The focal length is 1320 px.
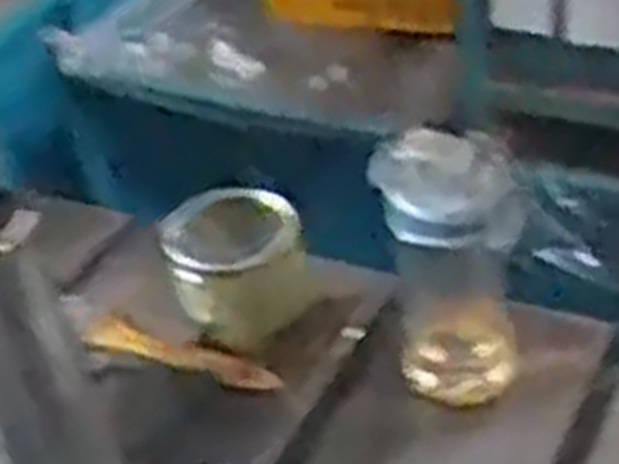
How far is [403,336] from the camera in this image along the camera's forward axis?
32.67 inches

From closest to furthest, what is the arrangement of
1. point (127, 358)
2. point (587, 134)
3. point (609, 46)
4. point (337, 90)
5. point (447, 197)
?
point (447, 197)
point (127, 358)
point (609, 46)
point (587, 134)
point (337, 90)

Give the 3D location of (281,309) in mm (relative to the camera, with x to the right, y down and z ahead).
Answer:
(-17, 48, 825)

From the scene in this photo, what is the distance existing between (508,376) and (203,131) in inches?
48.79

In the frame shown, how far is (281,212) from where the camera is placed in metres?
0.845

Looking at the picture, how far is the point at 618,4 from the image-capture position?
1585 millimetres

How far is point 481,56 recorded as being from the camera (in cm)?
185.2

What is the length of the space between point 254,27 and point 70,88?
0.320 meters

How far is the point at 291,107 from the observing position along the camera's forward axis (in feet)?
7.448

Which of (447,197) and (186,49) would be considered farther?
(186,49)

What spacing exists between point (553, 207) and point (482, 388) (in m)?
0.995

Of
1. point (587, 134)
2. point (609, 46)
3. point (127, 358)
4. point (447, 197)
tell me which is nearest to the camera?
point (447, 197)

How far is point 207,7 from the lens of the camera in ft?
7.352

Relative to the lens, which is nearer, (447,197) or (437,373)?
(447,197)

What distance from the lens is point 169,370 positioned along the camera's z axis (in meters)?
0.834

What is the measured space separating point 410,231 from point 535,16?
98.8 centimetres

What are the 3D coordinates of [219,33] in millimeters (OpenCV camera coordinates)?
(-150, -334, 2254)

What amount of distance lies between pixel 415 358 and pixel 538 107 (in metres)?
1.026

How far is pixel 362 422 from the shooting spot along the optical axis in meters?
0.805

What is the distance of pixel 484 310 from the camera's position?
2.786 feet

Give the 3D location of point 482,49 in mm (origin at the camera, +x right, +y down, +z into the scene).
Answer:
(243, -255, 1840)

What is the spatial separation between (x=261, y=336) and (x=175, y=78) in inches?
56.57

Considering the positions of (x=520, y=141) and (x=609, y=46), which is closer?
(x=609, y=46)
